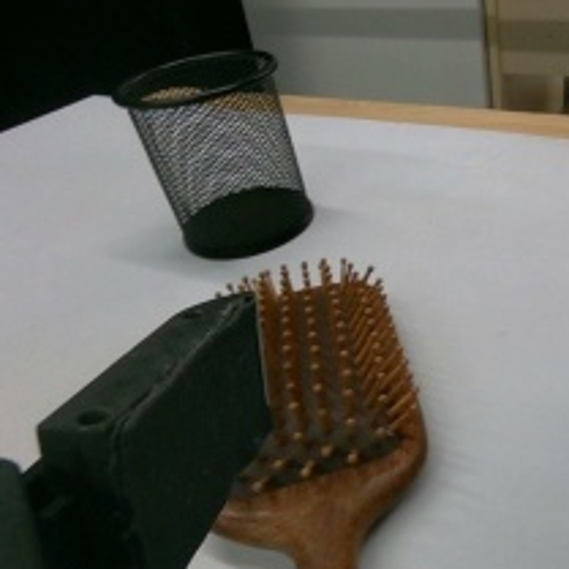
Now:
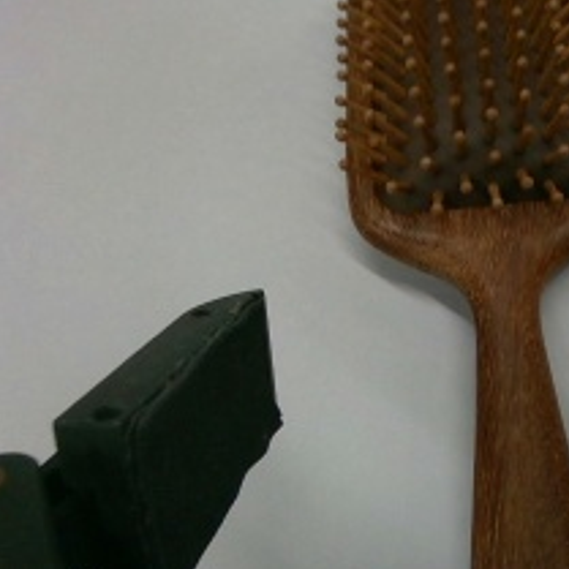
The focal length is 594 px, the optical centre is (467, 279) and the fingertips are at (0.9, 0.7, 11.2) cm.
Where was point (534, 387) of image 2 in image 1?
out of view
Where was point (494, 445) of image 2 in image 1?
out of view
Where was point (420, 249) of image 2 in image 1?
[252, 526]
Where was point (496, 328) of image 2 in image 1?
out of view
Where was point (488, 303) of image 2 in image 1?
[308, 559]
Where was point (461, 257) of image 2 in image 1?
[286, 525]
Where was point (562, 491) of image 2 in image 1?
out of view
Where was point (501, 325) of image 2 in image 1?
out of view
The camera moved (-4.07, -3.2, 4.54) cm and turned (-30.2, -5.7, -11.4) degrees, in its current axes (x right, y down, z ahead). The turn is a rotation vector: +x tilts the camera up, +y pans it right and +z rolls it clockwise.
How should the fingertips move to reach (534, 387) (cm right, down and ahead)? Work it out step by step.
Same point in image 1: out of view, so can't triangulate
Estimated depth ≈ 14.2 cm
Right of the camera = (x − centre x) × depth ÷ focal length = (534 − 467) × 14.2 ÷ 594 = 1.6 cm
Down from the camera = (y − centre y) × depth ÷ focal length = (387 − 279) × 14.2 ÷ 594 = 2.6 cm
Offset = (right, down, depth) − fingertips = (1.6, 2.6, 14.2) − (0.9, 0.7, 11.2) = (0.7, 1.9, 3.0) cm
Between the fingers? no
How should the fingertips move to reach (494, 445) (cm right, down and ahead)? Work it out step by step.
Same point in image 1: out of view, so can't triangulate
Estimated depth ≈ 13.7 cm
Right of the camera = (x − centre x) × depth ÷ focal length = (494 − 467) × 13.7 ÷ 594 = 0.6 cm
Down from the camera = (y − centre y) × depth ÷ focal length = (445 − 279) × 13.7 ÷ 594 = 3.8 cm
Offset = (right, down, depth) − fingertips = (0.6, 3.8, 13.7) − (0.9, 0.7, 11.2) = (-0.3, 3.1, 2.5) cm
Between the fingers? no
